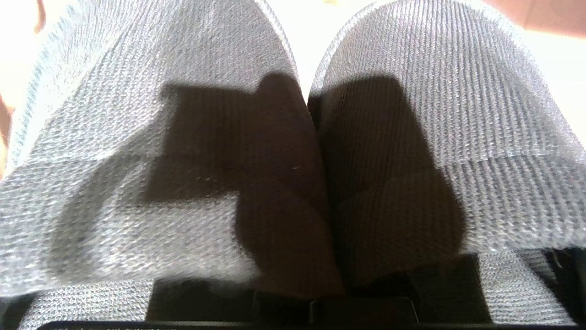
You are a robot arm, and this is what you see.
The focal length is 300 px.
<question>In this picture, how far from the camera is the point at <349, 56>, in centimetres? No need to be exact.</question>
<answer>Around 11 centimetres.</answer>
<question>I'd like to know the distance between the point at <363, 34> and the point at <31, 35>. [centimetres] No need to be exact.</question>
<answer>Roughly 49 centimetres in a straight line.</answer>
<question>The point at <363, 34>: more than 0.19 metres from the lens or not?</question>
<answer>no</answer>
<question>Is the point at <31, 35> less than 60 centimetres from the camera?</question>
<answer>yes</answer>
